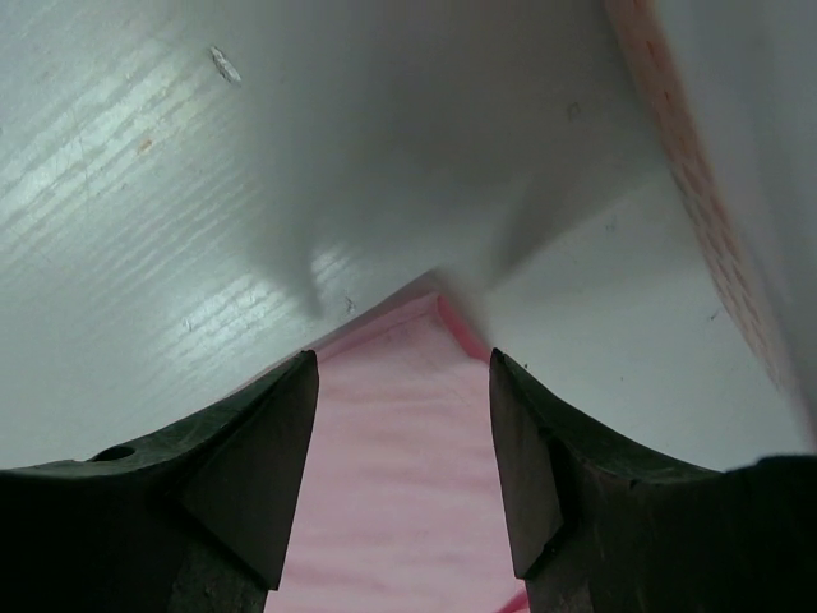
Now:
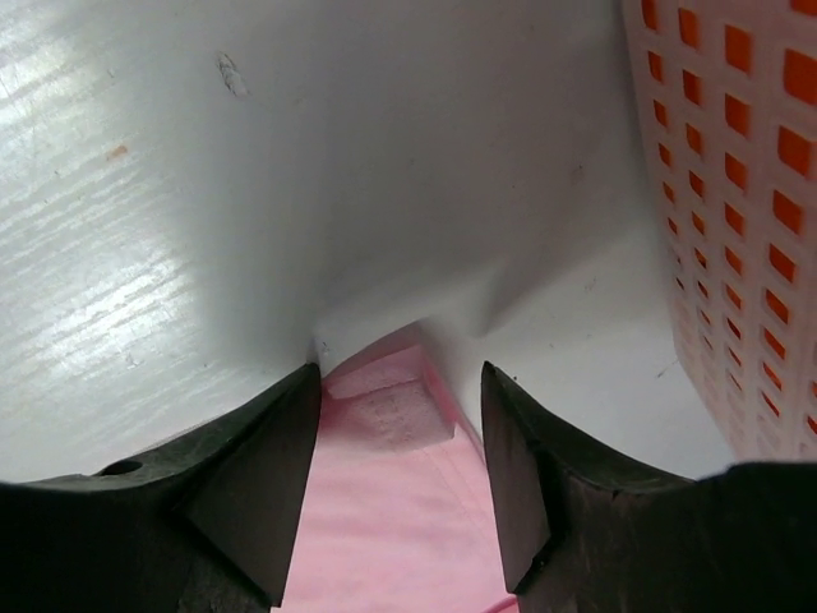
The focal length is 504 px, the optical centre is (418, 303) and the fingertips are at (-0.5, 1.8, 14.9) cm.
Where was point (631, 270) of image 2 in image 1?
[652, 209]
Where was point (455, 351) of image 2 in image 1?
[473, 298]
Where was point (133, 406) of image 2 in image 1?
[192, 366]
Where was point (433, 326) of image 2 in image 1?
[448, 275]
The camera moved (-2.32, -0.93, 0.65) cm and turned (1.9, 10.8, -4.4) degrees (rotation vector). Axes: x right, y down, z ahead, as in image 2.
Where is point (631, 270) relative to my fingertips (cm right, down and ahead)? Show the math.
Match in image 1: (652, 209)
Lens distortion: small
Without the rotation = (652, 209) rotated by (-1.9, -10.8, 4.4) degrees = (549, 245)
Shift in x = 549 - 631 = -82 px
Pixels from centre = 549 - 418 = 131 px
Depth = (focal length * move right - pixels from centre * move ahead) / shift = (504 * (-2.32) - 131 * 0.65) / (-82) = (-1169.28 - 85.15) / (-82) = -1254.43 / (-82) = 15.3 cm
Right of the camera = (x - centre x) * depth / focal length = (631 - 418) * 15.3 / 504 = 6.5 cm
Down from the camera = (y - centre y) * depth / focal length = (270 - 303) * 15.3 / 504 = -1.0 cm
From the fingertips = (right, down, depth) - fingertips = (6.5, -1.0, 15.3) - (-0.5, 1.8, 14.9) = (7.0, -2.8, 0.4) cm
If I closed now, would that point be between the fingertips? no
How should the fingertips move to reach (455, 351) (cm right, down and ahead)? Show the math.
Match in image 1: (473, 298)
Lens distortion: small
Without the rotation = (473, 298) rotated by (-1.9, -10.8, 4.4) degrees = (377, 315)
Shift in x = 377 - 455 = -78 px
Pixels from centre = 377 - 418 = -41 px
Depth = (focal length * move right - pixels from centre * move ahead) / shift = (504 * (-2.32) - (-41) * 0.65) / (-78) = (-1169.28 - (-26.65)) / (-78) = -1142.63 / (-78) = 14.6 cm
Right of the camera = (x - centre x) * depth / focal length = (455 - 418) * 14.6 / 504 = 1.1 cm
Down from the camera = (y - centre y) * depth / focal length = (351 - 303) * 14.6 / 504 = 1.4 cm
From the fingertips = (right, down, depth) - fingertips = (1.1, 1.4, 14.6) - (-0.5, 1.8, 14.9) = (1.6, -0.4, -0.3) cm
If I closed now, would that point be between the fingertips? yes
